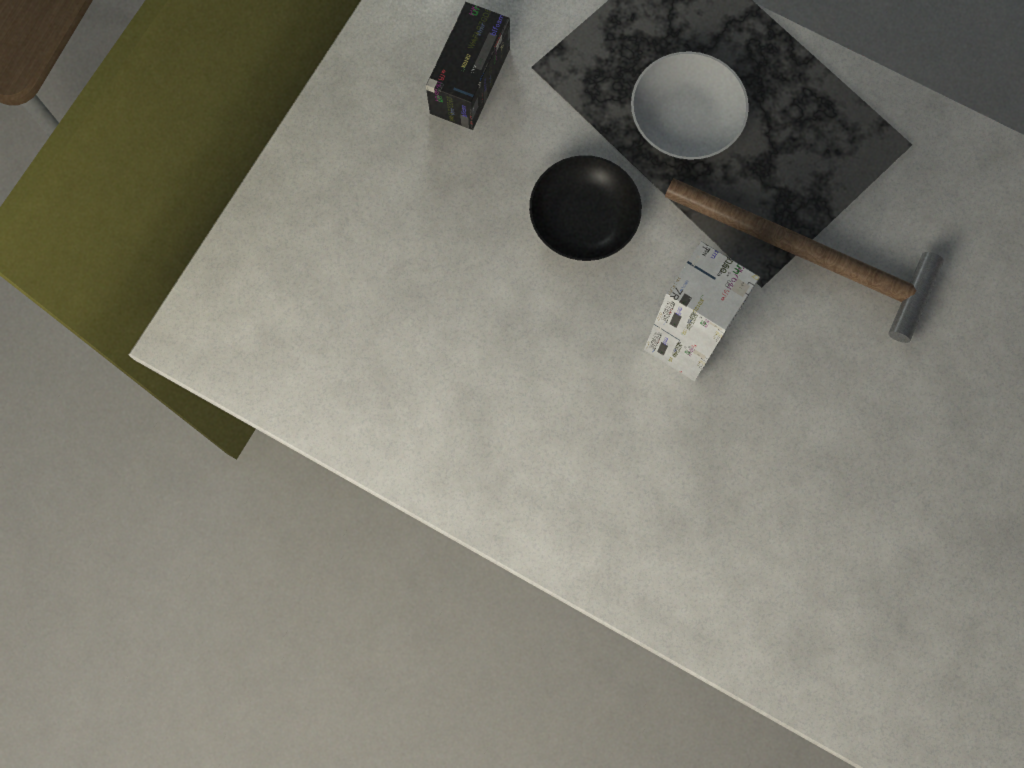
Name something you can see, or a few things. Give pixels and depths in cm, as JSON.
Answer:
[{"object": "bowl", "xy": [689, 105], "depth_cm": 152.6}, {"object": "hammer", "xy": [824, 256], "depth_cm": 145.8}]

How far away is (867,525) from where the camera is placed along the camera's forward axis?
1.409m

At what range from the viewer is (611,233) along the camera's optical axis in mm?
1487

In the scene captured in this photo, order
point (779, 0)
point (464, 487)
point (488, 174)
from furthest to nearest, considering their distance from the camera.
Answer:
point (779, 0) > point (488, 174) > point (464, 487)

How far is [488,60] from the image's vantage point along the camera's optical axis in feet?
4.804

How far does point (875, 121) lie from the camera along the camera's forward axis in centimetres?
152.5

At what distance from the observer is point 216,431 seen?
2069mm

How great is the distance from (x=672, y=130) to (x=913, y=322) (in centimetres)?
37.4

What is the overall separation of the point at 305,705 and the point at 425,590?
28.9 cm

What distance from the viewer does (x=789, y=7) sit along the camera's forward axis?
247.3cm

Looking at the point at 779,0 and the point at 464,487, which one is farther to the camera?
the point at 779,0

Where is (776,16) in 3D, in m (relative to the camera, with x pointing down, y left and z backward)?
(-0.470, -0.338, -1.562)

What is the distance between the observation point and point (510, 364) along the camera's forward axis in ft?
4.772

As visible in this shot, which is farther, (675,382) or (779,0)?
(779,0)

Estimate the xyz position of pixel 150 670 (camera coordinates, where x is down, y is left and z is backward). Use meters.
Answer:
(0.508, 0.641, -2.167)

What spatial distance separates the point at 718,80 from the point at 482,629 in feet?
3.595

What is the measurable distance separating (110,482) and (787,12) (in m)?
1.612

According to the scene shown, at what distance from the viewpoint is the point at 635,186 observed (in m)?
1.475
